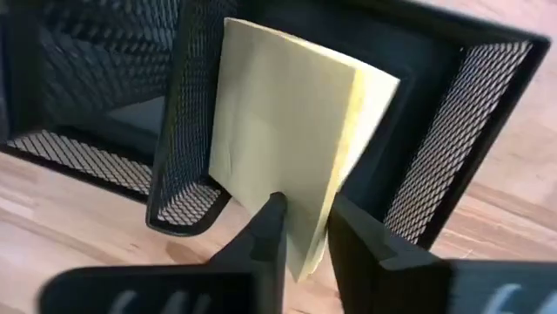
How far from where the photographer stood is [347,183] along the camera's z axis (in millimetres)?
152

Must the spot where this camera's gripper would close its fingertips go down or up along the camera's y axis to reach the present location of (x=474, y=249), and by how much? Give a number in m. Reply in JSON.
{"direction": "down", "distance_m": 0.033}

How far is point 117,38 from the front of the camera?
5.59 inches

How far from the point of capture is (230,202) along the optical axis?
0.165 meters

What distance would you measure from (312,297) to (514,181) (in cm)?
13.0

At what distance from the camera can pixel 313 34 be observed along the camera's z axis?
0.427 ft

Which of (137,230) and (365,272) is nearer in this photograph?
(365,272)

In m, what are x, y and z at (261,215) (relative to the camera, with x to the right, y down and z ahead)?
(-0.007, 0.017, 0.085)

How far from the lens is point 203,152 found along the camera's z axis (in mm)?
136

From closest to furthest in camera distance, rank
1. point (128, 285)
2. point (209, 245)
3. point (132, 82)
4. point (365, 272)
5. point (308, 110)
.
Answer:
1. point (128, 285)
2. point (365, 272)
3. point (308, 110)
4. point (132, 82)
5. point (209, 245)

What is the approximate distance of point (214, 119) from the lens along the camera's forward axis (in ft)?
0.448

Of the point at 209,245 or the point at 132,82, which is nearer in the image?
the point at 132,82

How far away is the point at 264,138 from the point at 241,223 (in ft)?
0.252

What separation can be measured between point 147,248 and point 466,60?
0.680 ft

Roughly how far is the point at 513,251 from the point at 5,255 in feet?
1.092

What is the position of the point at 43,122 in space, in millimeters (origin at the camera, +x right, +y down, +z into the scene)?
(-140, -20, 162)

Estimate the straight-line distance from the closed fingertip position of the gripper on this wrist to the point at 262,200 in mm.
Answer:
21

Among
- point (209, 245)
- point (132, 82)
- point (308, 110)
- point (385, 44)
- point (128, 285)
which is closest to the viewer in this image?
point (128, 285)

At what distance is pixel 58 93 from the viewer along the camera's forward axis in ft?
0.512

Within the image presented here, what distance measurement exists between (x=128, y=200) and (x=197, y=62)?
112 millimetres

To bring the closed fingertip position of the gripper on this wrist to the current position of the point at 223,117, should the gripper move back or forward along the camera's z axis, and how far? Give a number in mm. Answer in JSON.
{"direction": "forward", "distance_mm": 22}

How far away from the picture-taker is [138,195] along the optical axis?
0.130 metres

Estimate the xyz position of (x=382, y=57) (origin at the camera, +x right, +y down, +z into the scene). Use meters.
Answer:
(0.046, -0.046, 0.129)

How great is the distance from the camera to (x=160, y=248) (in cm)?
18.3

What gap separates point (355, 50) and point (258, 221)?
0.093 meters

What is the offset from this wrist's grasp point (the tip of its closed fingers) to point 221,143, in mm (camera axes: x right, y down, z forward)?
(-40, -25, 26)

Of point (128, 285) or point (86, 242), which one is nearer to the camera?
point (128, 285)
